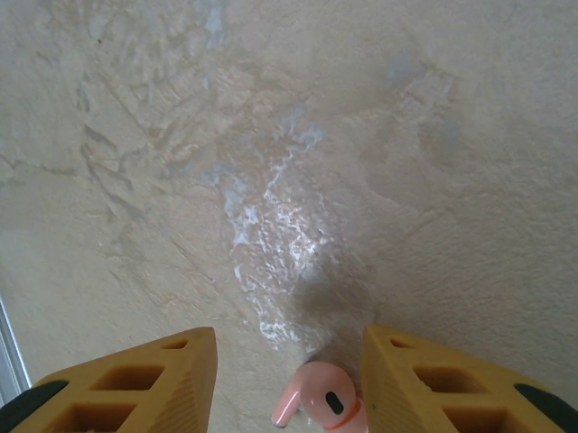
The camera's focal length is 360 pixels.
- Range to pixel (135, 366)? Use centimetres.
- 7.2 centimetres or so.
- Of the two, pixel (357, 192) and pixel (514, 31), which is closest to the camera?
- Pixel (514, 31), it seems.
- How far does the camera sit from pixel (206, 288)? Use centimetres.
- Somewhere near 12.8 centimetres.
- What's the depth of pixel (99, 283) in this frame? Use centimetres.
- Maybe 16.2 centimetres.
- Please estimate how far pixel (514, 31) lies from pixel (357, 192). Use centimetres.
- ~4.9 centimetres
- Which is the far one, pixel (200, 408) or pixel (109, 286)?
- Pixel (109, 286), by depth.
